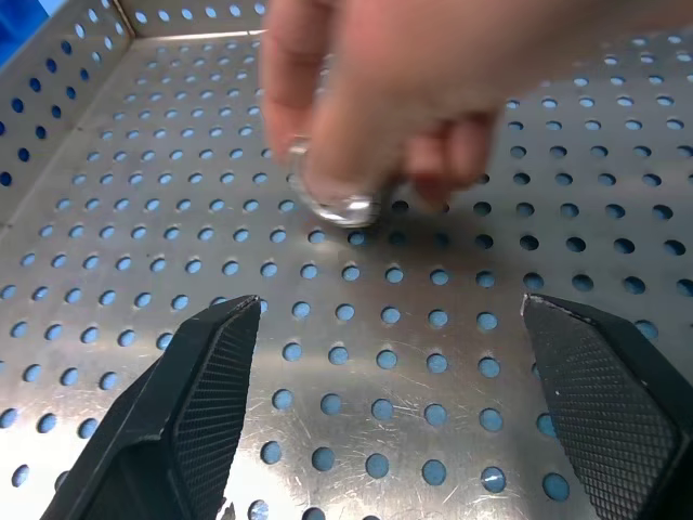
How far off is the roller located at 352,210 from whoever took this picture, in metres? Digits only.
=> 0.16
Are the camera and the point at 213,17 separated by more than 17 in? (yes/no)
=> No
